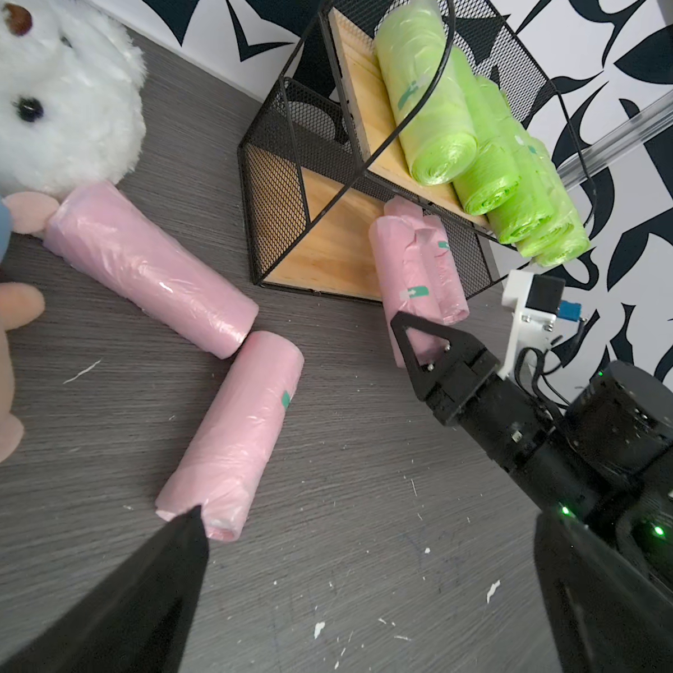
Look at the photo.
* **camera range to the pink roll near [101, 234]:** 23.8cm
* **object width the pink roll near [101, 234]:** 4.9cm
